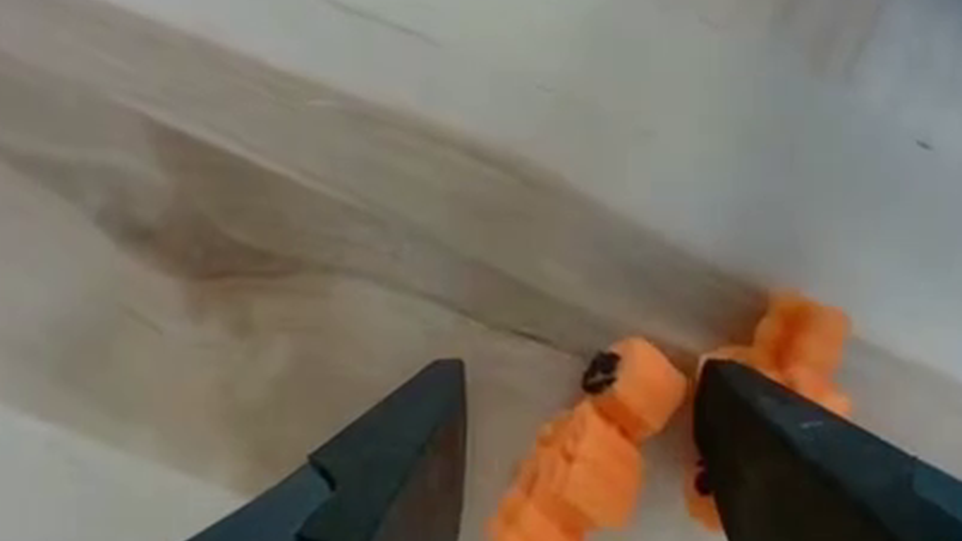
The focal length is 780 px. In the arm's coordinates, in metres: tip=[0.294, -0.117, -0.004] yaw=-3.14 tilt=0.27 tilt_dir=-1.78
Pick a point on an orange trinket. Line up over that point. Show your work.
Orange trinket: at (582, 475)
Where the gripper would land: (605, 405)
Error right in the image ≈ -0.004 m
Error up in the image ≈ -0.007 m
Image right, in the arm's axes = (cos(yaw), sin(yaw)) = (cos(-3.14), sin(-3.14)) = (-1.000, -0.002)
Image up, in the arm's axes = (-sin(yaw), cos(yaw)) = (0.002, -1.000)
Move = error right · image right + error up · image up = -0.004 · (-1.000, -0.002) + (-0.007) · (0.002, -1.000) = (0.004, 0.007) m
Goal = tip + move = (0.294, -0.117) + (0.004, 0.007) = (0.298, -0.110) m
Length of the move = √(0.004² + 0.007²) = 0.008 m
Lined up before the move (within 0.02 m)? 0.008 < 0.02, so yes
